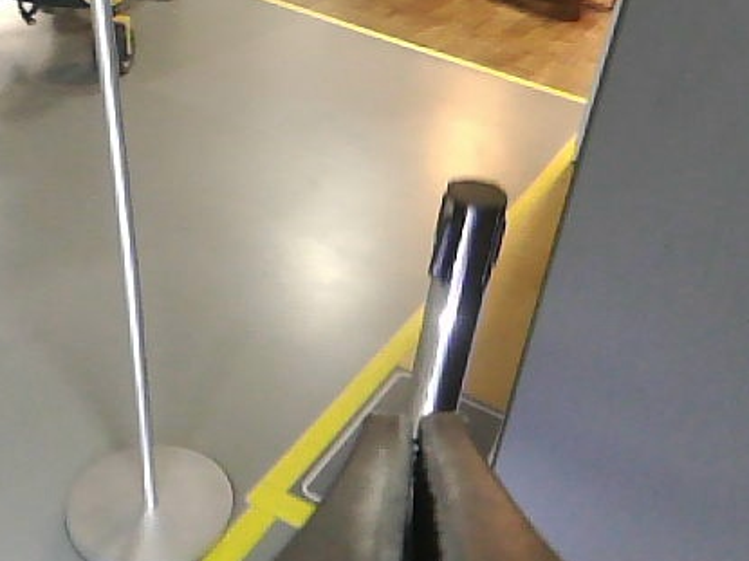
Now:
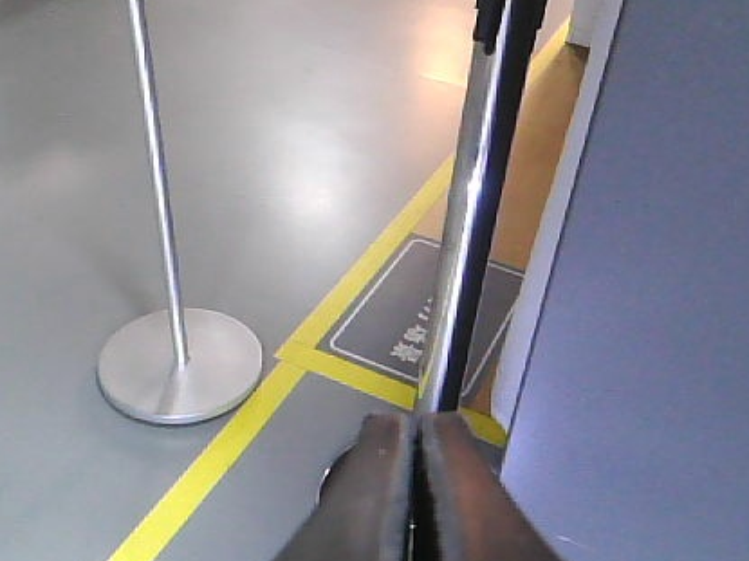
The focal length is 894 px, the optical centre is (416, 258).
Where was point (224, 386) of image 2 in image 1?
[191, 534]
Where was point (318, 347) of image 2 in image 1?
[290, 491]
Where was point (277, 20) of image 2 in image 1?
[288, 127]
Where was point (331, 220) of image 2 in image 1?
[318, 349]
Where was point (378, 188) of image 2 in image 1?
[368, 314]
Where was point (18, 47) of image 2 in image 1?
[33, 148]
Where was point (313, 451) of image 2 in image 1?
out of view
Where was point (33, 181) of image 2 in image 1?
[30, 294]
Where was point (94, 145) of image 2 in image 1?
[94, 257]
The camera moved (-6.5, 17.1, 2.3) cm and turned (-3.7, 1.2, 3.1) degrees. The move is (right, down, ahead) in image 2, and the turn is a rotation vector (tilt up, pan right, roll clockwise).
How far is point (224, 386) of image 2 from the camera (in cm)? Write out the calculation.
In image 1: (191, 534)
Lens distortion: small
Without the rotation = (191, 534) rotated by (3.7, -1.2, -3.1) degrees = (189, 485)
Disparity in y = 485 − 386 = 99 px
Pixels from centre = 485 − 258 = 227 px
Depth = (focal length × move down − pixels from centre × move ahead) / disparity = (894 × 17.1 − 227 × 2.3) / 99 = (15287.4 − 522.1) / 99 = 14765.3 / 99 = 149.1 cm
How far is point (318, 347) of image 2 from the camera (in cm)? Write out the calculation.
In image 1: (290, 491)
Lens distortion: small
Without the rotation = (290, 491) rotated by (3.7, -1.2, -3.1) degrees = (284, 438)
Disparity in y = 438 − 347 = 91 px
Pixels from centre = 438 − 258 = 180 px
Depth = (focal length × move down − pixels from centre × move ahead) / disparity = (894 × 17.1 − 180 × 2.3) / 91 = (15287.4 − 414) / 91 = 14873.4 / 91 = 163.4 cm
